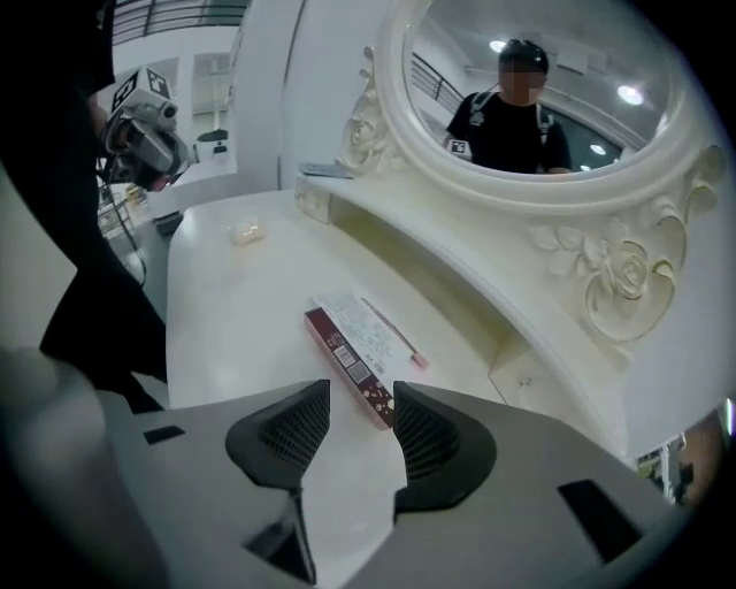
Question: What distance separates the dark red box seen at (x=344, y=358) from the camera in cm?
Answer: It's roughly 14.5 cm from the lens.

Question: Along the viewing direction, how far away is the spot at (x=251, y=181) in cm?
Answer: I'd estimate 75.8 cm.

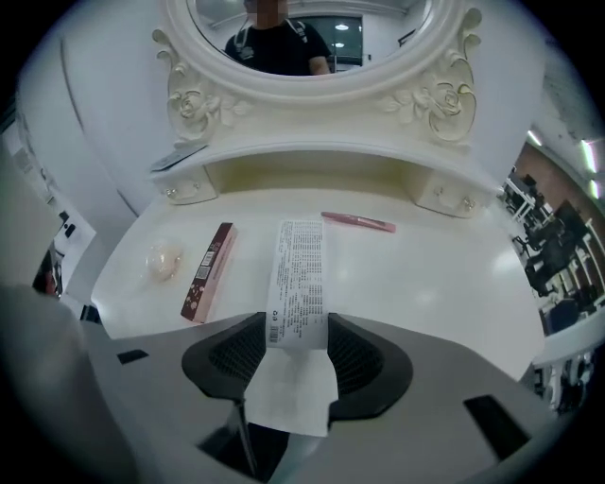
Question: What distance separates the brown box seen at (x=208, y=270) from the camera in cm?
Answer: It's roughly 13.7 cm from the lens.

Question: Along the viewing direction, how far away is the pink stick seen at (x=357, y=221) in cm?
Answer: I'd estimate 18.9 cm.

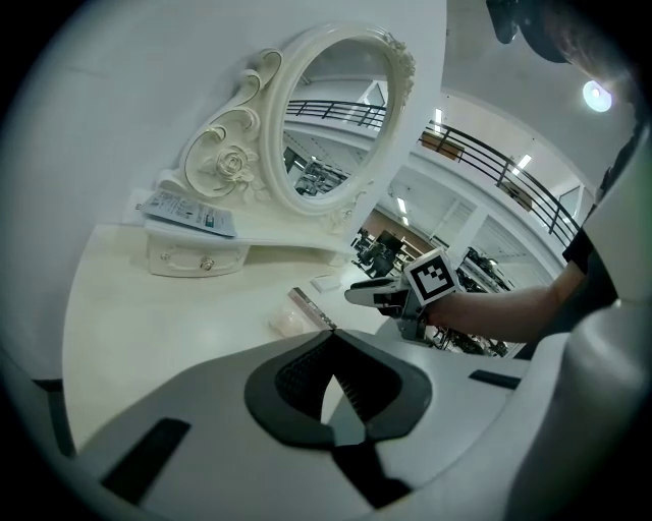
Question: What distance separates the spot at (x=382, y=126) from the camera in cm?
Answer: It's roughly 51.9 cm from the lens.

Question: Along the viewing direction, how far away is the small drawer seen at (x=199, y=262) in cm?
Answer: I'd estimate 20.1 cm.

